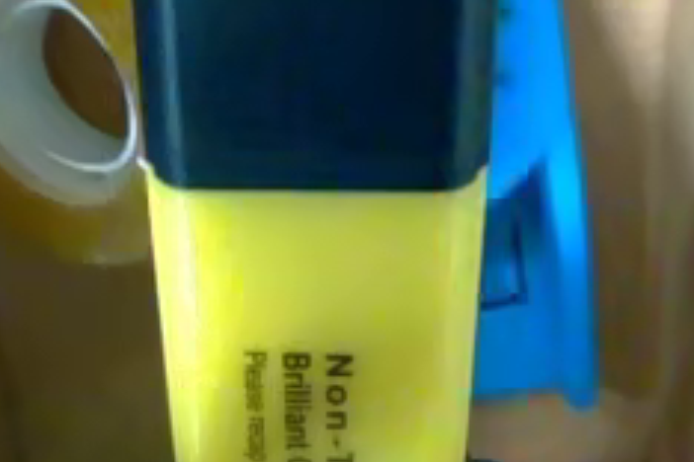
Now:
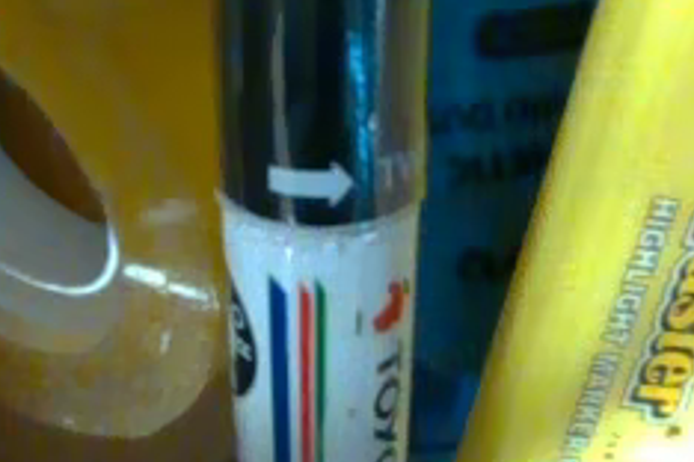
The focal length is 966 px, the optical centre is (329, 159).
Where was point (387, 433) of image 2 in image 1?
moved
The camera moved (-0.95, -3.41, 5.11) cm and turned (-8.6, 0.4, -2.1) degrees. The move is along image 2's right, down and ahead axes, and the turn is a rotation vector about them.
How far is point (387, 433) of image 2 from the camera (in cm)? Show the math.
Match in image 1: it moved, so can't triangulate
Depth by eye ≈ 7.6 cm
